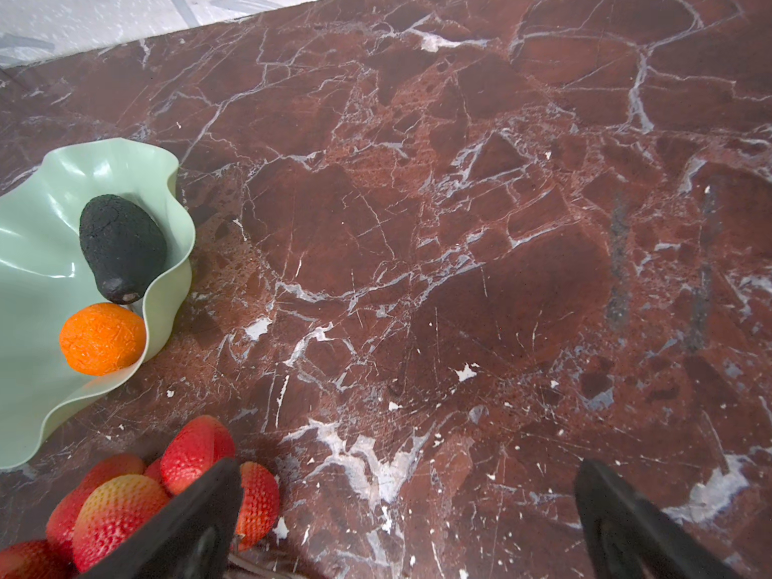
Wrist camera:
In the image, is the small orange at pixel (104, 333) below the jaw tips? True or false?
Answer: false
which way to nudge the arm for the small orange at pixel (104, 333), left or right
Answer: left
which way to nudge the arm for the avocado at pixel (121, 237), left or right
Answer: left
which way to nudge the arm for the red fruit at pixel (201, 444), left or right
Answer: left
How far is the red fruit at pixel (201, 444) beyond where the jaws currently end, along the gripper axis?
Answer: 6.4 cm
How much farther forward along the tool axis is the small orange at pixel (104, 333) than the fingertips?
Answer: 13.4 cm
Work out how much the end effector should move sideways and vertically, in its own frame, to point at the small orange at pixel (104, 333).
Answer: 20.4 cm left, 4.9 cm down
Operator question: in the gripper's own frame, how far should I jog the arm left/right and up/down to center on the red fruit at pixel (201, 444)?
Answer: 10.6 cm left, 6.7 cm down
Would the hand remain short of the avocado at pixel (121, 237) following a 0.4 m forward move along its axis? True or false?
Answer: false
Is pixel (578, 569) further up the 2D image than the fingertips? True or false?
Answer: false
